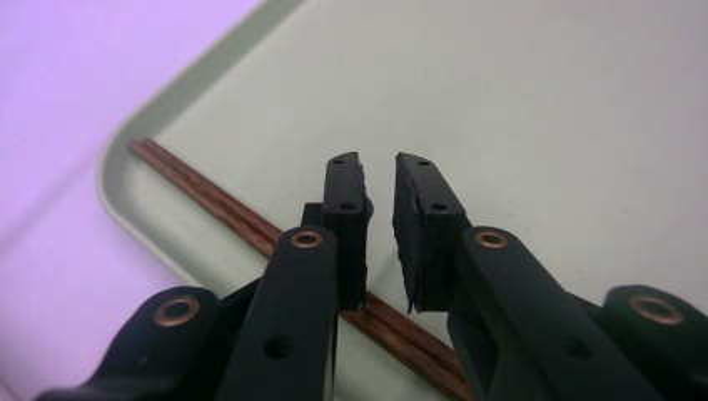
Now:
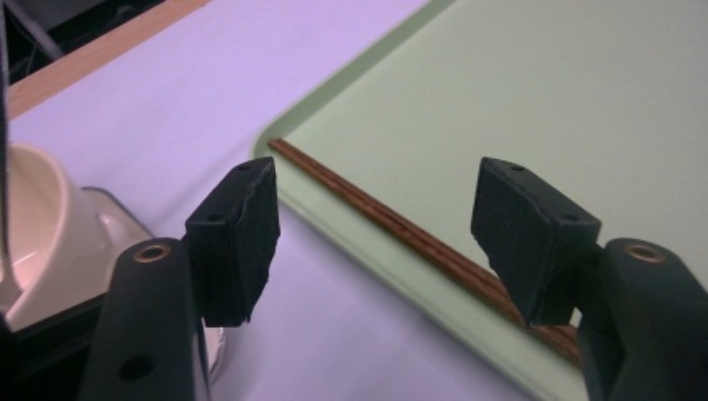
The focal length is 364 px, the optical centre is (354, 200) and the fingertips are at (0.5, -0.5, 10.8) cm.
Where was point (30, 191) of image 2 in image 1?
out of view
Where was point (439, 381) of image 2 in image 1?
out of view
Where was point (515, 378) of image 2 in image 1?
out of view
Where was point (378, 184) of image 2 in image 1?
[287, 201]
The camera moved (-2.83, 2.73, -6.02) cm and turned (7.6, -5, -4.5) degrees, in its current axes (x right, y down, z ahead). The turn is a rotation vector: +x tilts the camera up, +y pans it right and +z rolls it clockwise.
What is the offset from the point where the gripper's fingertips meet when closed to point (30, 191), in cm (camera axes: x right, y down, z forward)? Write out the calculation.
In image 1: out of view, so can't triangulate
Depth ≈ 17.3 cm
Right of the camera ≈ -15.6 cm
Down from the camera ≈ -0.5 cm
From the fingertips = (right, down, depth) − fingertips = (-15.6, -0.5, 17.3) − (0.5, -0.5, 10.8) = (-16.1, 0.0, 6.5) cm
Between the fingers? no
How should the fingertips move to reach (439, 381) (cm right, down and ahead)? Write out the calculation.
In image 1: out of view, so can't triangulate
Depth ≈ 14.6 cm
Right of the camera = (x − centre x) × depth / focal length = (439 − 354) × 14.6 / 364 = 3.4 cm
Down from the camera = (y − centre y) × depth / focal length = (381 − 200) × 14.6 / 364 = 7.3 cm
From the fingertips = (right, down, depth) − fingertips = (3.4, 7.3, 14.6) − (0.5, -0.5, 10.8) = (2.9, 7.8, 3.8) cm
Between the fingers? no
